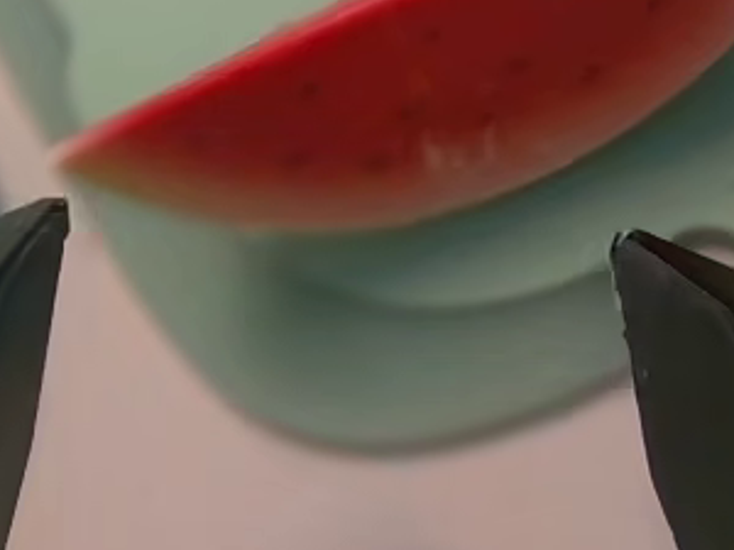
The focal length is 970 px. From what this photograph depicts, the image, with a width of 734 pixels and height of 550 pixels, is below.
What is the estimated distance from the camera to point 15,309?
9.7cm

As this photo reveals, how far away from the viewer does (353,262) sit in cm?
20.4

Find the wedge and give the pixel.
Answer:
[505, 59]

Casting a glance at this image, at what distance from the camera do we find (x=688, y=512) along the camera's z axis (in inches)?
4.20

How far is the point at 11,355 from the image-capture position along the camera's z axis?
9.5 cm

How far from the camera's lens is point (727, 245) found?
0.593 ft

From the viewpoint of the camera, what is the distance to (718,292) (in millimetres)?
105
